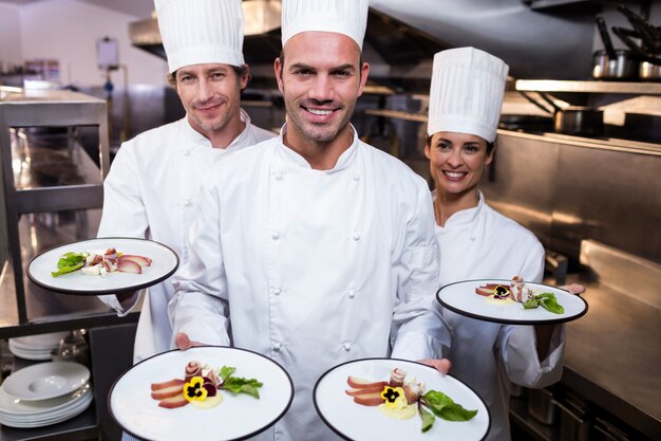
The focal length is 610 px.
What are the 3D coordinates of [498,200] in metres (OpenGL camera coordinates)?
(0.92, 0.11, -3.33)

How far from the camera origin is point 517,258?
1830mm

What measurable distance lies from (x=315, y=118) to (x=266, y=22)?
3.24 meters

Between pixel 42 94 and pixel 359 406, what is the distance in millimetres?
2286

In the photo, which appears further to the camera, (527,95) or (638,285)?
(527,95)

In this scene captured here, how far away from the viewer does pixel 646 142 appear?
8.67ft

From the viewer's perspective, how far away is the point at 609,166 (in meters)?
2.59

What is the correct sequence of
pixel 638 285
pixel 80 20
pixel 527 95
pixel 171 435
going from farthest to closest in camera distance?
pixel 80 20, pixel 527 95, pixel 638 285, pixel 171 435

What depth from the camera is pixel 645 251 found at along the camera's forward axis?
2.46 metres

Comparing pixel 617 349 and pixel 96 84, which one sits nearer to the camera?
pixel 617 349

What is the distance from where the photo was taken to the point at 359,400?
1172 mm

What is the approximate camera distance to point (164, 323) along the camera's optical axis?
2037 millimetres

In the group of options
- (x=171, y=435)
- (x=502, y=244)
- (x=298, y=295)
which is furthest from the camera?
(x=502, y=244)

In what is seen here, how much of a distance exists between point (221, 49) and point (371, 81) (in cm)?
316

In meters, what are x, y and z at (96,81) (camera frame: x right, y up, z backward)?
(-4.00, 2.37, -10.41)

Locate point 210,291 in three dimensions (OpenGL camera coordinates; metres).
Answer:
(-0.32, -0.19, -1.60)

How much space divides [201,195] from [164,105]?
8491 mm

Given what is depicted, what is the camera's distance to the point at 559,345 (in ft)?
5.39

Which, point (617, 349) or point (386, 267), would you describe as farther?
point (617, 349)

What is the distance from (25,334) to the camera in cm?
222

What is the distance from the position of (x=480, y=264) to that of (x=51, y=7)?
10.2m

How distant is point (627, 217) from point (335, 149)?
1.57m

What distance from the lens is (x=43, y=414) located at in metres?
2.21
